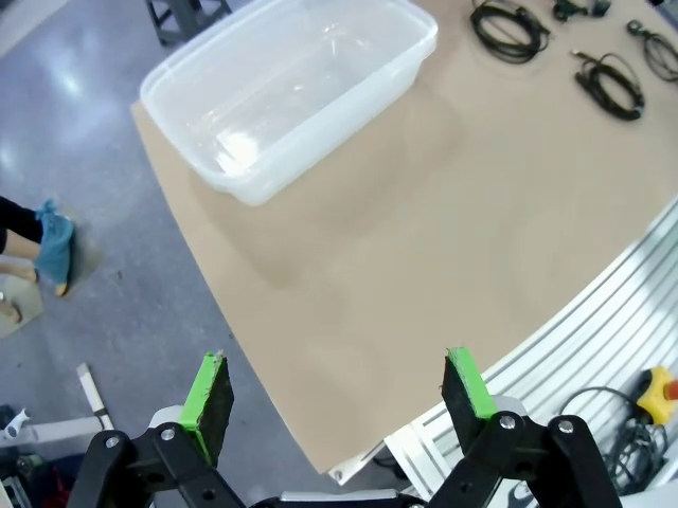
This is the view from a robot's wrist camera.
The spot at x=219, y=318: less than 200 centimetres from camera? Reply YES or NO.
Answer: YES.
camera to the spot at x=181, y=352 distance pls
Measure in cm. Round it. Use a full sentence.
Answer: The camera sees the spot at x=181, y=352 at a depth of 132 centimetres.
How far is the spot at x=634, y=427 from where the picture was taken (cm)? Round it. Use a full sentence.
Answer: In camera coordinates, the spot at x=634, y=427 has a depth of 48 centimetres.
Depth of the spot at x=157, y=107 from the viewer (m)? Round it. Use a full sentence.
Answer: Measured from the camera, the spot at x=157, y=107 is 0.39 metres away.
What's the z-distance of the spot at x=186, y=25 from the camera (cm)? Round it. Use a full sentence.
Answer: The range from the camera to the spot at x=186, y=25 is 151 centimetres.
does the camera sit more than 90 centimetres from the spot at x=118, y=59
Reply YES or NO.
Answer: YES.
